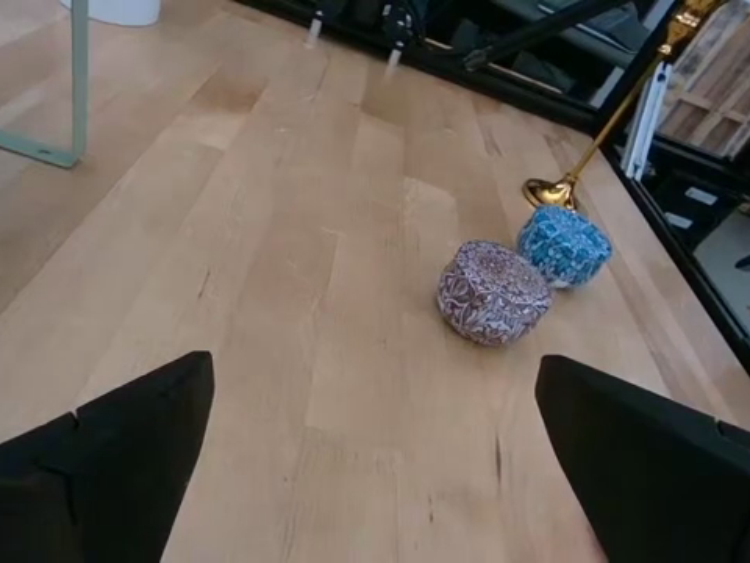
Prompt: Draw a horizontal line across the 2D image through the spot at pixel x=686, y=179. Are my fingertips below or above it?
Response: below

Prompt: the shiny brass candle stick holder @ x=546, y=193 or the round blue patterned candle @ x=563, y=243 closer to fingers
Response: round blue patterned candle

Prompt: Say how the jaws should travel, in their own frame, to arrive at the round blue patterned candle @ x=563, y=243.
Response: 0.161 m to the right; 0.040 m down; 0.260 m forward

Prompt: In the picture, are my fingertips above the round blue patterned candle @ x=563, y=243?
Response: no

